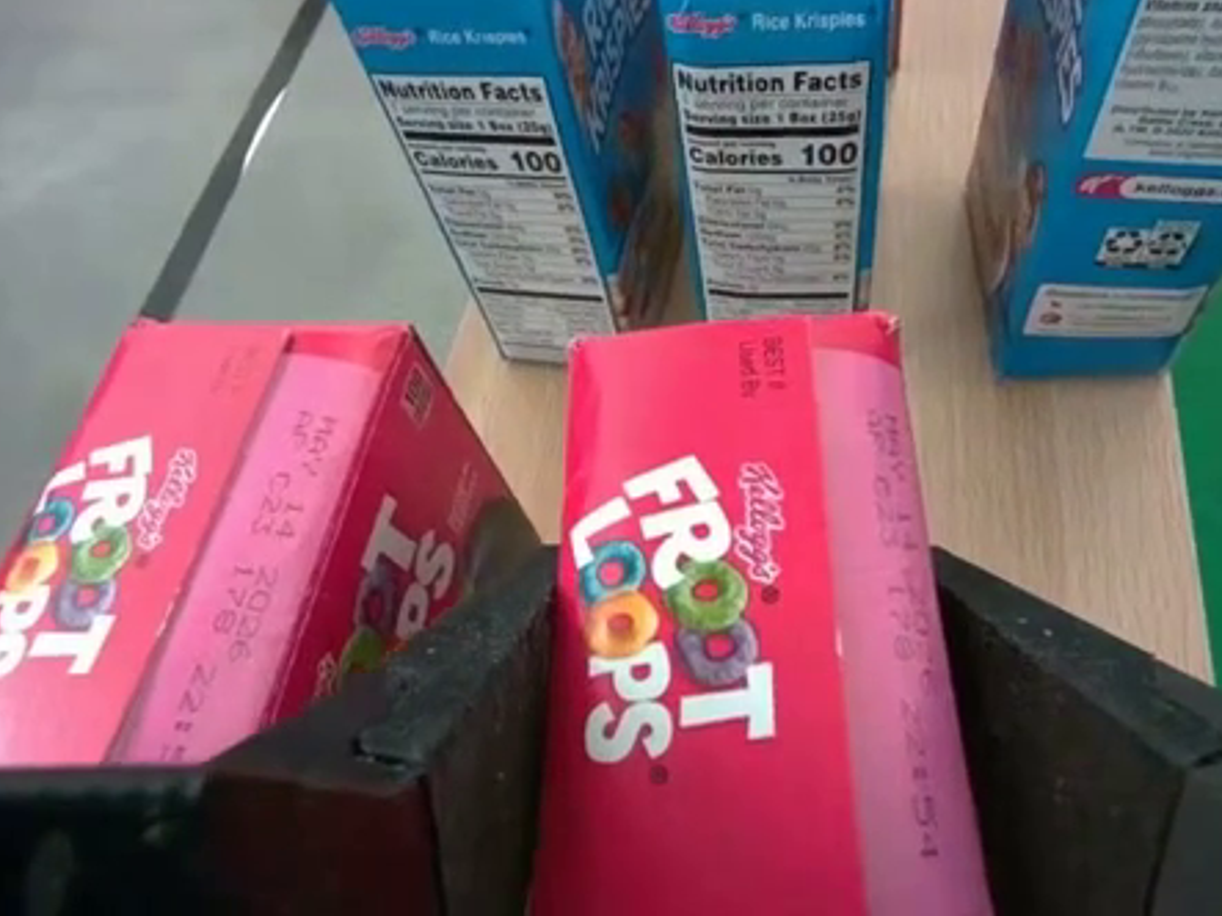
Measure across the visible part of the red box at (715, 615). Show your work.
True span ≈ 3.6 cm
Edges: (555, 615), (936, 615)
Span in pixels = 936 − 555 = 381 px
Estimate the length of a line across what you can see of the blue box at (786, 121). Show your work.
True span ≈ 3.8 cm
Edges: (679, 121), (884, 121)
Span in pixels = 884 − 679 = 205 px
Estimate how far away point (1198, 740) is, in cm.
6.1
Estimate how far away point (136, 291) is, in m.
1.689
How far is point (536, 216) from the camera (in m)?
0.197
